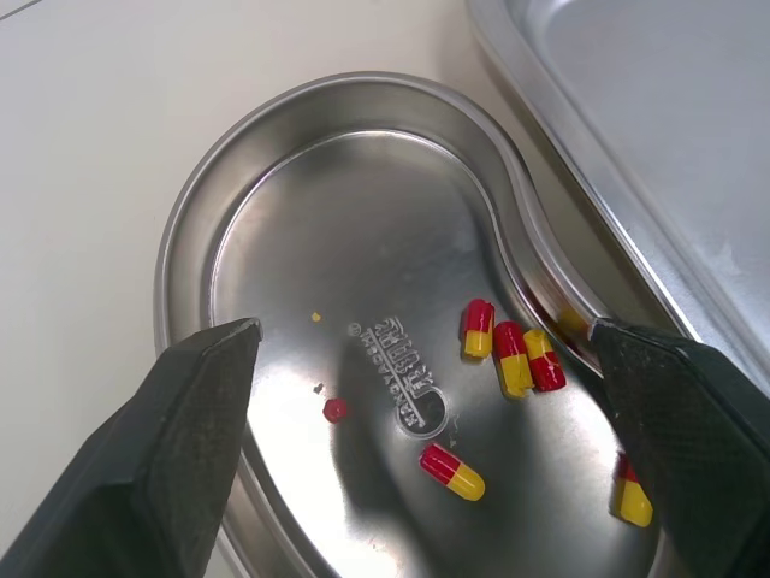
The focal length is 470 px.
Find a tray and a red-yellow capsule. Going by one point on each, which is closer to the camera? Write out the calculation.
Tray: pixel (367, 204), depth ≈ 16.3 cm
Red-yellow capsule: pixel (437, 460), depth ≈ 12.9 cm
Compare the depths: 12.9 < 16.3
Closer to the camera: red-yellow capsule
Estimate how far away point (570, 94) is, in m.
0.169
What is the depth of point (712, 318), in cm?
12.2
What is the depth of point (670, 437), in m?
0.074
